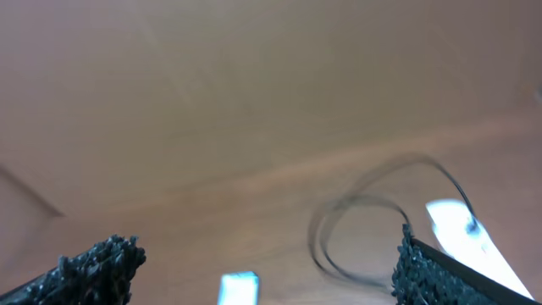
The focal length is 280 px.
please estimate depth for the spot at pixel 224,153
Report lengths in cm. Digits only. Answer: 79.6
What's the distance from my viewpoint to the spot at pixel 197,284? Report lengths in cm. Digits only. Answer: 60.0
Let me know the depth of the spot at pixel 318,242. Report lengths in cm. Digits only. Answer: 57.3
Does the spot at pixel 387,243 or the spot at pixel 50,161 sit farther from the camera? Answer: spot at pixel 50,161
